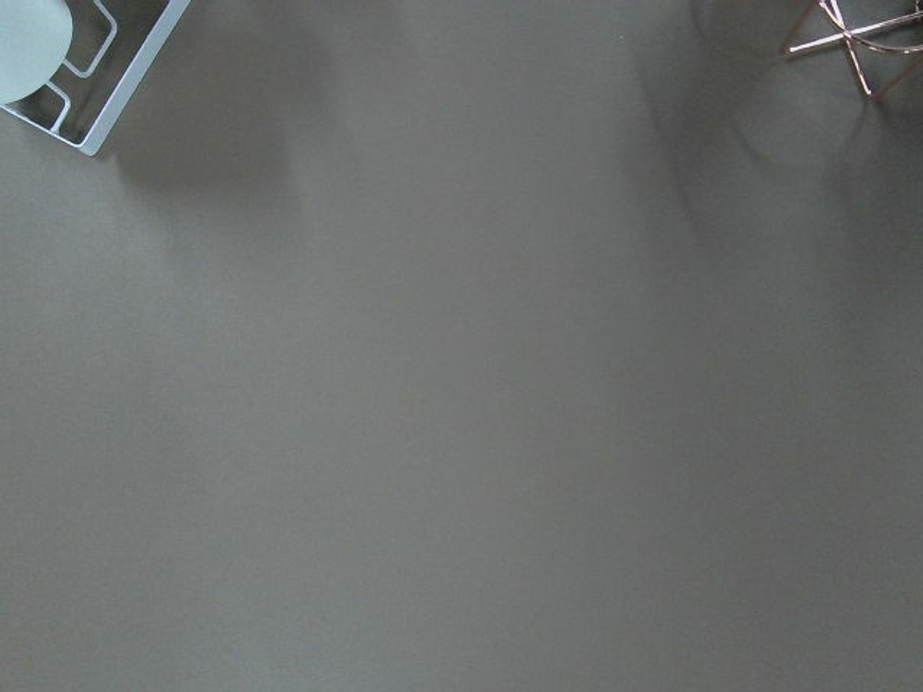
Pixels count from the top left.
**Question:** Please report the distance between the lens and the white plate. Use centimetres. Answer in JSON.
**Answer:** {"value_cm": 35}

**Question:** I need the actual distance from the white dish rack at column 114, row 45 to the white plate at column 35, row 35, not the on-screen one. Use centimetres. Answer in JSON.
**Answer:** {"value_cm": 10}

